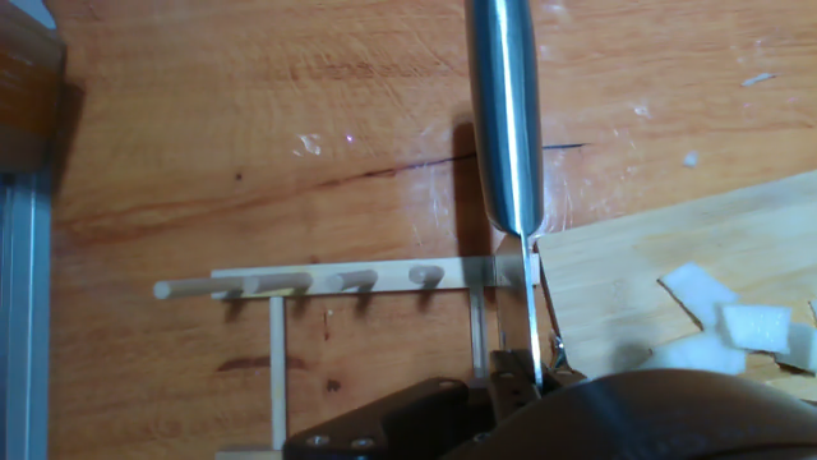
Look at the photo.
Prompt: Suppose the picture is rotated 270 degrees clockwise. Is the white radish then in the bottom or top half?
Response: top

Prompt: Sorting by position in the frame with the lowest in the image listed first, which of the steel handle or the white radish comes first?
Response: the white radish

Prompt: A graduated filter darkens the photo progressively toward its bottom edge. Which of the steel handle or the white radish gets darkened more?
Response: the white radish

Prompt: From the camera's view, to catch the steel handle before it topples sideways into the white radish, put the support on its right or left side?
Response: right

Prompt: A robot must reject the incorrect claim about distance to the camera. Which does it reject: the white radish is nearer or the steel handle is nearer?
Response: the white radish is nearer

